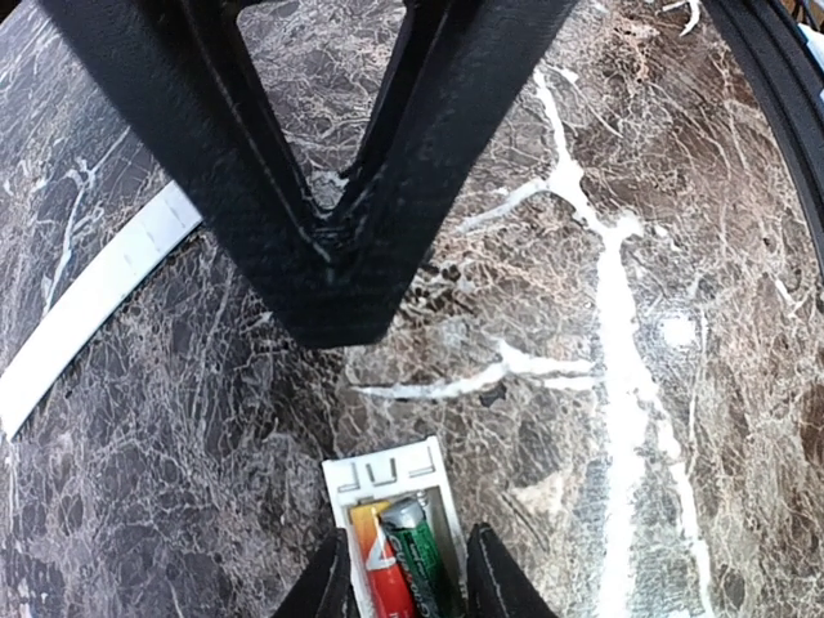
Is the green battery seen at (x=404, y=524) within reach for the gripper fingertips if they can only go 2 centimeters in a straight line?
yes
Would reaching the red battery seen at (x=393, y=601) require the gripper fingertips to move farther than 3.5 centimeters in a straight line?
no
